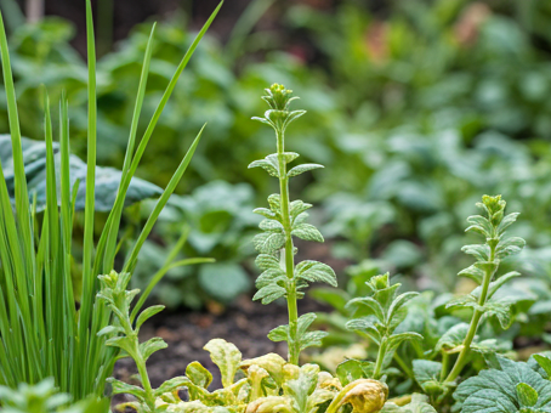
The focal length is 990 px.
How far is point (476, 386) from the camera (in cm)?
67.0
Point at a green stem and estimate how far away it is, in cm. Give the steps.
Position in the image: (289, 248)
Edges: (282, 129), (294, 362)
Span in the image = sqrt((294 - 282)^2 + (362 - 129)^2) = 233 px
Actual span ≈ 14.8 cm
Distance from the camera = focal length * actual span / span in the image = 990 * 14.8 / 233 = 62.9 cm
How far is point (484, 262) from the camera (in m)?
0.636
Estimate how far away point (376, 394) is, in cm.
61.0
